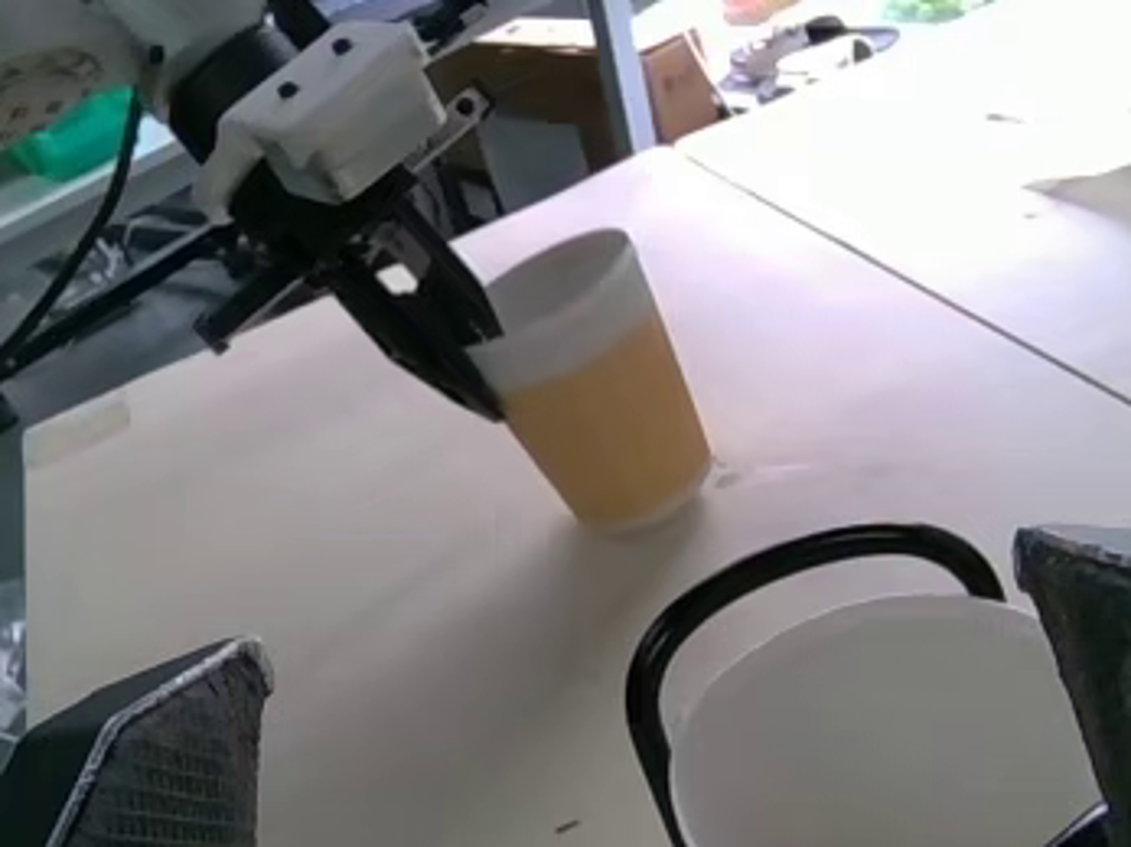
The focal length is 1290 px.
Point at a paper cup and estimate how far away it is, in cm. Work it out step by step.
Position in the image: (588, 379)
Edge pixels: (536, 260), (641, 523)
Size in pixels = sqrt((641 - 536)^2 + (523 - 260)^2) = 283 px
Physical size: about 9.8 cm
Distance from the camera = focal length * physical size / size in pixels = 1290 * 9.8 / 283 = 44.7 cm
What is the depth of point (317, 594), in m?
0.450
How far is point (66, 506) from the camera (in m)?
0.584
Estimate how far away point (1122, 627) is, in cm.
8.4
